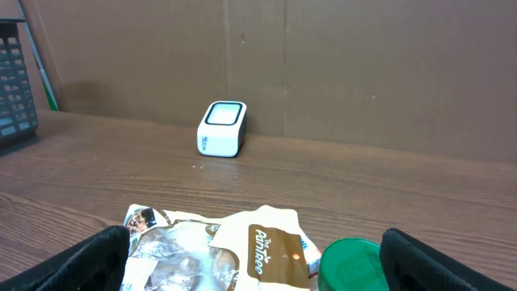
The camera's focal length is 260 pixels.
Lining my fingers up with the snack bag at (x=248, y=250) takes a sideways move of 0.9 cm left.
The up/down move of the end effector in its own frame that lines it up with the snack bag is 14.5 cm down.
